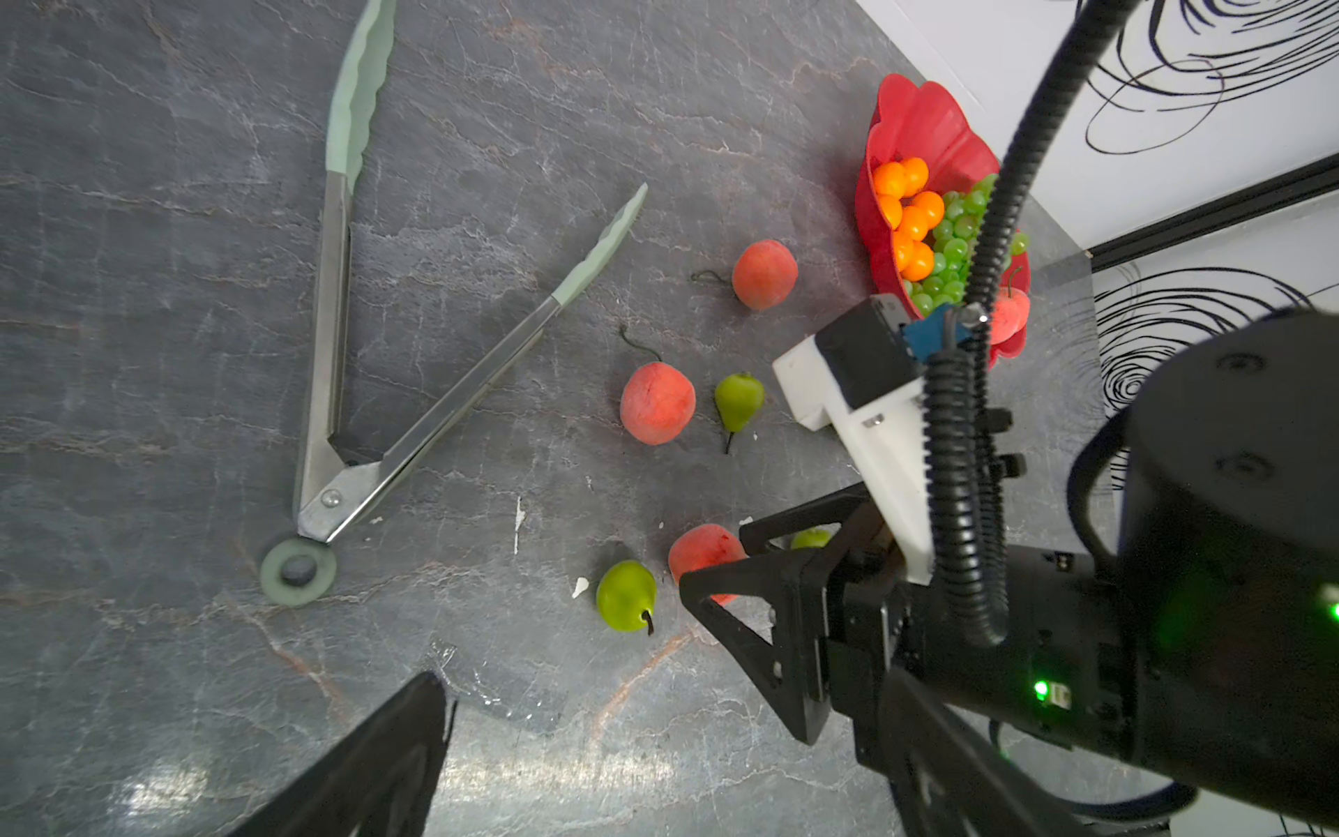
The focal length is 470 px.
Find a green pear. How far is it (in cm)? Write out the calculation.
Pixel: (625, 594)
Endpoints: (596, 594), (656, 598)
Size in the image = √((656 - 596)² + (598 - 594)²) = 60 px
Physical size ≈ 3.0 cm
Depth = focal length × physical size / size in the image = 470 × 3.0 / 60 = 23.5 cm
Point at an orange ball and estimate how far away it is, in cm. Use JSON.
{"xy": [913, 224], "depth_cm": 42.1}
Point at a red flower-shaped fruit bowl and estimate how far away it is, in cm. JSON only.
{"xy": [918, 126], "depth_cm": 44.3}
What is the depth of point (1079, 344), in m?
0.665
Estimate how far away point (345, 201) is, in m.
0.197
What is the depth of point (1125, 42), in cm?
51.6
